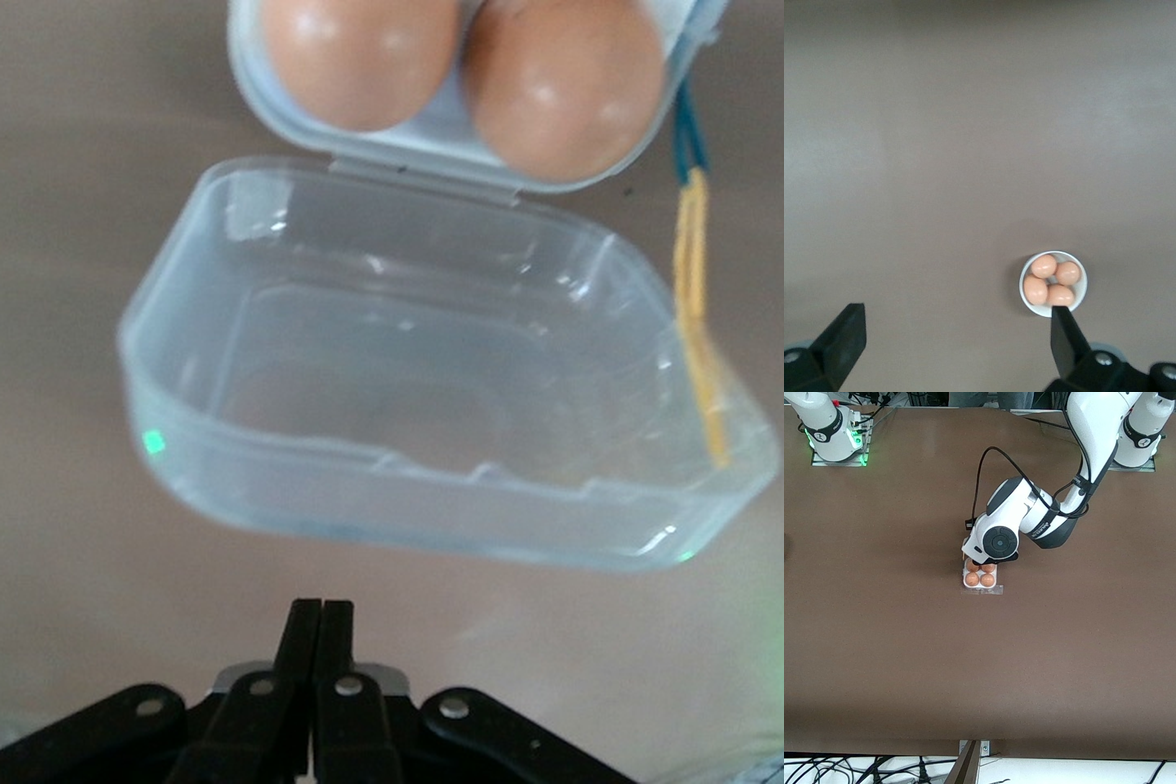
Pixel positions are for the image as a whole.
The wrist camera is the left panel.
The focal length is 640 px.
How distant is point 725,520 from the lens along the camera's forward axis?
304mm

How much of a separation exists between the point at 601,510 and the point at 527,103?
188mm

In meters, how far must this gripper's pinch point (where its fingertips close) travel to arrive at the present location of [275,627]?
0.25

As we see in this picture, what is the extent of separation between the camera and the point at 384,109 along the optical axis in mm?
136

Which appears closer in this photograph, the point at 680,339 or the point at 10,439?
the point at 680,339

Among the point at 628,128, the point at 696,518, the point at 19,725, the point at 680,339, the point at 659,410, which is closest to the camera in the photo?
the point at 628,128

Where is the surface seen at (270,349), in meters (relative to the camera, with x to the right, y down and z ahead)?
(-0.047, -0.016, 0.240)

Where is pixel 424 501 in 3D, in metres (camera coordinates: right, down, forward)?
(0.013, 0.045, 0.258)

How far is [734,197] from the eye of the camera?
206mm

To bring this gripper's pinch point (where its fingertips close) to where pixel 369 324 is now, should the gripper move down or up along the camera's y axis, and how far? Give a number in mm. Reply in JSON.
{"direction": "up", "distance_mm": 89}

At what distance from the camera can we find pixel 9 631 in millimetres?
392

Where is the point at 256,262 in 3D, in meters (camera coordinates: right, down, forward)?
(-0.046, -0.045, 0.216)

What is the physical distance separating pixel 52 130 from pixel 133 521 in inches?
7.78

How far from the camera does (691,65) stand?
0.18 meters

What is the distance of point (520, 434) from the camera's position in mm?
273

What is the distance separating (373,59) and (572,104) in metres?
0.04

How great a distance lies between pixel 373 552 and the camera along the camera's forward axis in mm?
337

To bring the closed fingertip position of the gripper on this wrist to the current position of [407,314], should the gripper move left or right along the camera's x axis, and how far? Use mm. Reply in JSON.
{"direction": "right", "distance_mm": 23}

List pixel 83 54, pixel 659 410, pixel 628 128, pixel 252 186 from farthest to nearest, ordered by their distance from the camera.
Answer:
pixel 659 410 > pixel 252 186 > pixel 83 54 > pixel 628 128

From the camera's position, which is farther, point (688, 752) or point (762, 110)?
point (688, 752)

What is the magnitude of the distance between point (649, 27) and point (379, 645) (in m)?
0.37

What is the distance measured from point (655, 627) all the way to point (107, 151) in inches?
15.66

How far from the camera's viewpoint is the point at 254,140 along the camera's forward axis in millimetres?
188

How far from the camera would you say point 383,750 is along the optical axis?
91 millimetres

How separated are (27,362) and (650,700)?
48.3 centimetres

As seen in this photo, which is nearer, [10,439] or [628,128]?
[628,128]

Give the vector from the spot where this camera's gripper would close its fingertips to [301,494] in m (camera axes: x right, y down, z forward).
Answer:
(-0.016, -0.025, 0.075)
